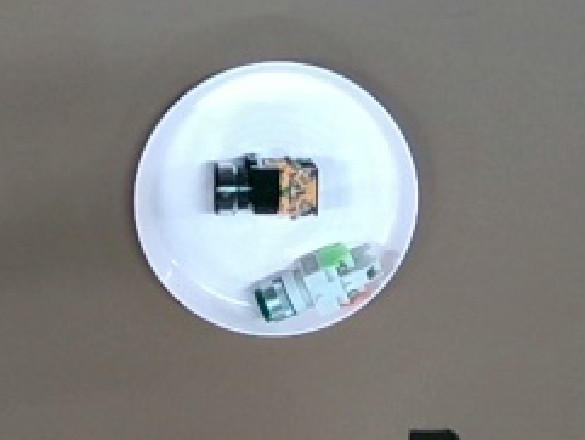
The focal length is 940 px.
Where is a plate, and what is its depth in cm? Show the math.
Pixel: (275, 110)
Opposite edges: (134, 200), (416, 200)
Apparent span = 416 − 134 = 282 px
Physical span ≈ 18.5 cm
Depth = focal length × physical span / apparent span = 940 × 18.5 / 282 = 61.7 cm
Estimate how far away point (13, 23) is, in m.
0.607
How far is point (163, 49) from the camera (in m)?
0.610
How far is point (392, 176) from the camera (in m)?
0.618
